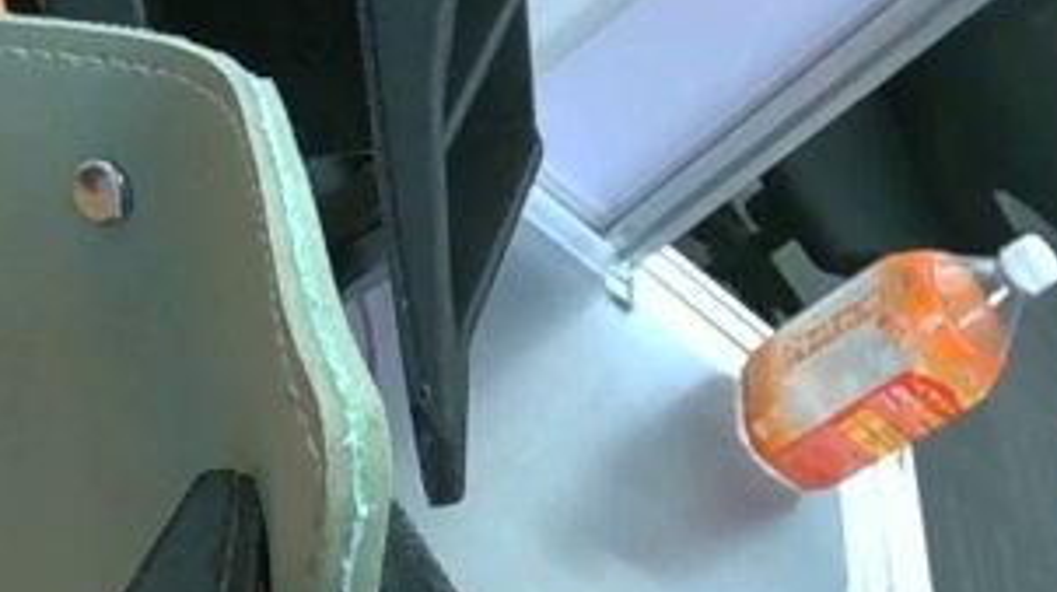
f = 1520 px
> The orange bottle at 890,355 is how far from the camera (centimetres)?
86.1 centimetres.
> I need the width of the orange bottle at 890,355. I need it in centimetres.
9.5 centimetres.
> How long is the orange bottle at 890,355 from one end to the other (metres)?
0.205 metres.
